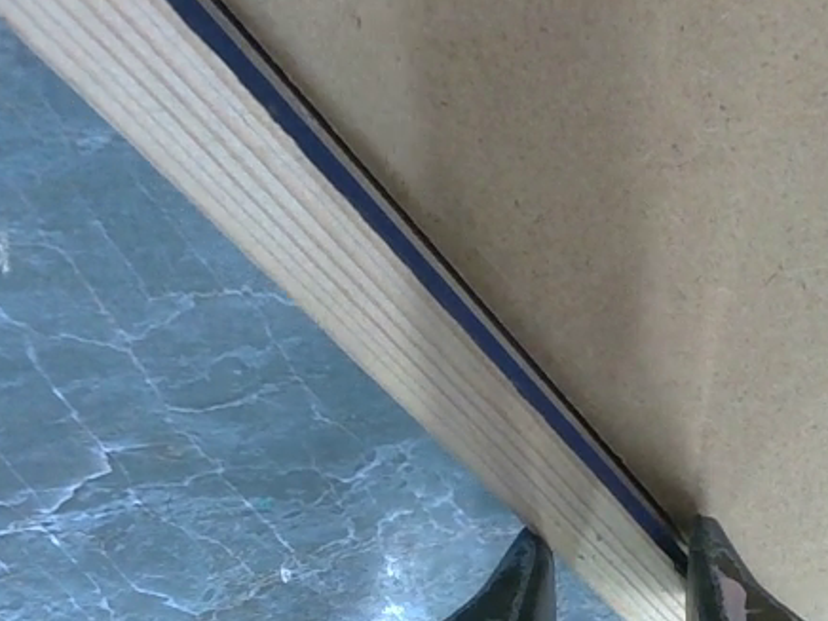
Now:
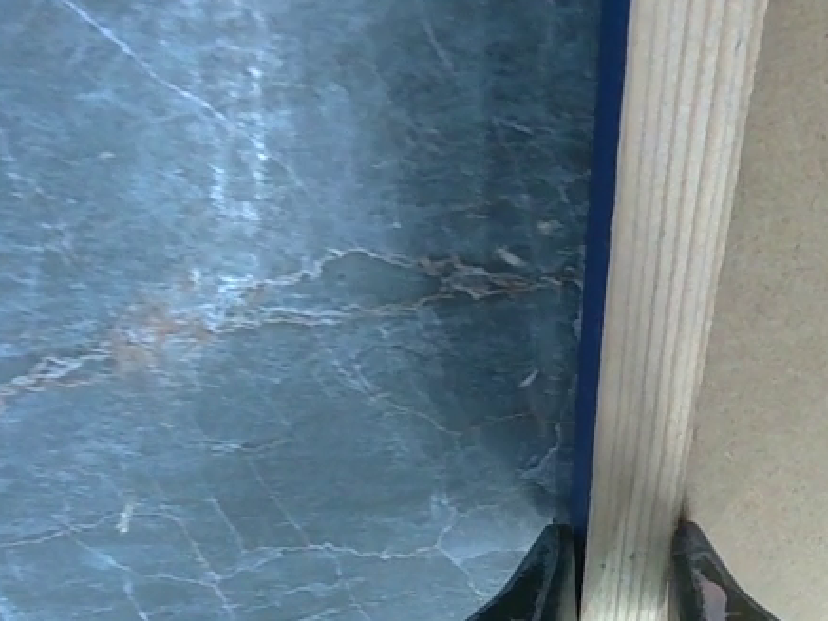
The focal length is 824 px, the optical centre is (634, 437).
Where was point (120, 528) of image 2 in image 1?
[1, 267]
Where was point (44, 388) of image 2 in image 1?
out of view
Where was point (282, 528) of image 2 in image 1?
[186, 265]
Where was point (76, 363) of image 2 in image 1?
out of view
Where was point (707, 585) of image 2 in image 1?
on the gripper
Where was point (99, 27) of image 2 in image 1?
out of view
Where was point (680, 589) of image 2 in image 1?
on the gripper
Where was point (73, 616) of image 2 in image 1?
out of view
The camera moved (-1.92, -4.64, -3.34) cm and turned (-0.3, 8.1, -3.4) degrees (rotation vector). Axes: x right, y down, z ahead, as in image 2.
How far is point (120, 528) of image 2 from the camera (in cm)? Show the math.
In image 1: (1, 267)
Lens distortion: too large to triangulate
Depth by eye ≈ 13.7 cm
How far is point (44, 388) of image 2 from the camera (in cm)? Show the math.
In image 1: out of view, so can't triangulate
Depth by eye ≈ 11.9 cm
